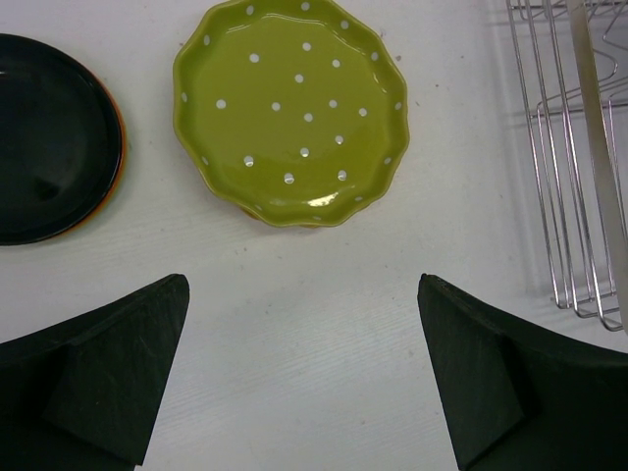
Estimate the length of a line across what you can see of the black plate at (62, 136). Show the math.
True span ≈ 12.9 cm
Opposite edges: (62, 53), (62, 231)
Apparent span = 231 - 53 = 178 px
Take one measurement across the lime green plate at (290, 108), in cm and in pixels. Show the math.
True span ≈ 18.8 cm
Opposite edges: (174, 113), (406, 113)
Apparent span = 406 - 174 = 232 px
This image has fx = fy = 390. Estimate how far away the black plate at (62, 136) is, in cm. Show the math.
Depth = focal length * true span / apparent span = 390 * 12.9 / 178 = 28.3 cm
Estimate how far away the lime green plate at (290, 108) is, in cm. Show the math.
Depth = focal length * true span / apparent span = 390 * 18.8 / 232 = 31.6 cm
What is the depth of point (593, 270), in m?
0.39
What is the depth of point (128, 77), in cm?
30.7
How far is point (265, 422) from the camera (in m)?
0.33
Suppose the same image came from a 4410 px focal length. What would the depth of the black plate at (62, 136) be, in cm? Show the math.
Depth = focal length * true span / apparent span = 4410 * 12.9 / 178 = 319.6 cm
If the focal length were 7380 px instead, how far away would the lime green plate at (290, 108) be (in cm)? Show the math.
Depth = focal length * true span / apparent span = 7380 * 18.8 / 232 = 598.0 cm
